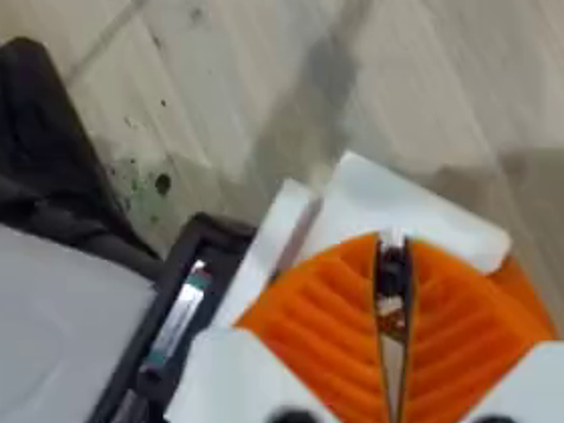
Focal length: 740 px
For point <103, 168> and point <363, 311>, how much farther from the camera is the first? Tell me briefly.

The distance from the camera to point <103, 168> exceeds that to point <363, 311> by 27.4 cm.

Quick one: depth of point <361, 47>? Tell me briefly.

Looking through the camera, point <361, 47> is about 37.0 cm away.

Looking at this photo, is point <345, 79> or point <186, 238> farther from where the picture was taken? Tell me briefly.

Of point <345, 79> and point <186, 238>, the one sitting further away is point <345, 79>.

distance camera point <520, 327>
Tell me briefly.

Measured from the camera, point <520, 327> is 13.3 cm away.

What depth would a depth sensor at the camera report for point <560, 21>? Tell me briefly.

Point <560, 21> has a depth from the camera of 33.6 cm.

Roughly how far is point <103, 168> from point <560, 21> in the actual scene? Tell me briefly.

Going straight from point <103, 168> to point <560, 21> covers 25.1 cm.

